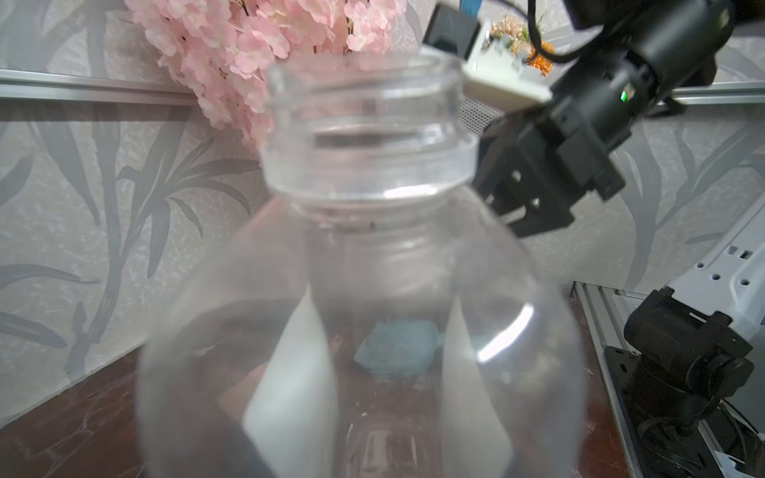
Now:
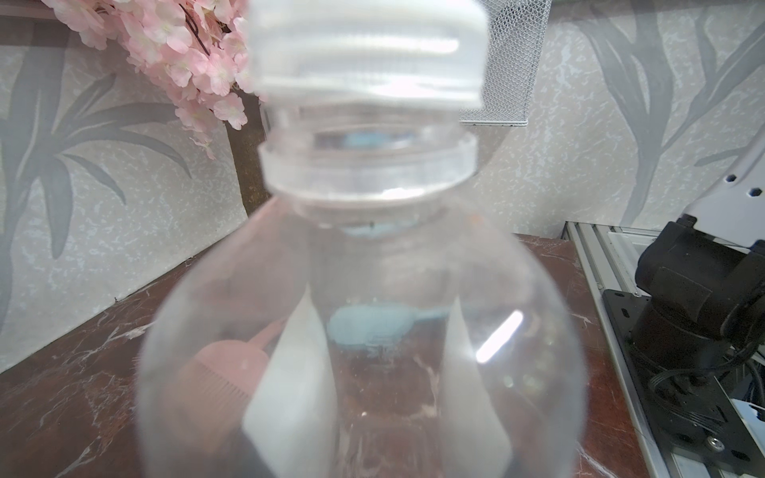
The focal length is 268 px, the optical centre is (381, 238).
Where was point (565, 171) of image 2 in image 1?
[572, 237]
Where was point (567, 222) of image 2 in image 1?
[575, 282]
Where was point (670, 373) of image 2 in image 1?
[656, 420]
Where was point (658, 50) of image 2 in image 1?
[646, 149]
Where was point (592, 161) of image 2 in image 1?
[595, 231]
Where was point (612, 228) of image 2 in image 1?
[616, 291]
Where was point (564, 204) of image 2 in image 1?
[572, 265]
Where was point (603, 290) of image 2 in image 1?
[605, 347]
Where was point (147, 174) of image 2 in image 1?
[220, 214]
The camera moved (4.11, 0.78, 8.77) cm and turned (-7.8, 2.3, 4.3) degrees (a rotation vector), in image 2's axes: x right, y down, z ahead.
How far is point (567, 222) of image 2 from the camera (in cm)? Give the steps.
In image 1: (575, 282)
Lens distortion: small
Corrected for the turn = (575, 282) rotated by (7.8, -2.3, -4.3) degrees = (559, 231)
Shift in y = 231 - 222 = 9 px, too small to triangulate
Depth by eye ≈ 57.1 cm
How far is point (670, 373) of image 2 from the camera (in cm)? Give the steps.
In image 1: (656, 420)
Lens distortion: small, but non-square pixels can throw off triangulation
Depth by eye ≈ 27.2 cm
